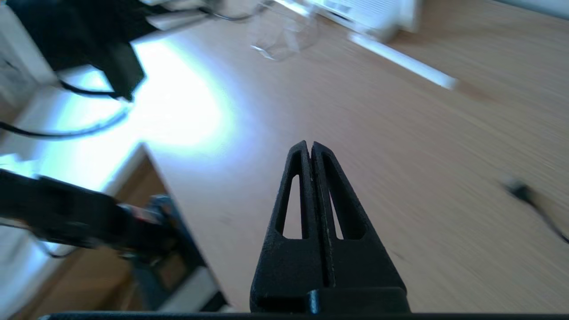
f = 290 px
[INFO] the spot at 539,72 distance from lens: 31.9 cm
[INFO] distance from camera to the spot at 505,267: 29.3 cm
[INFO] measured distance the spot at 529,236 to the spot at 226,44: 58.3 cm
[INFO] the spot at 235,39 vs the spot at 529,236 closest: The spot at 529,236
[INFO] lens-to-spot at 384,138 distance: 38.8 cm
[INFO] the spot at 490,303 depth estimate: 29.2 cm
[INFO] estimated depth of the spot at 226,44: 60.0 cm
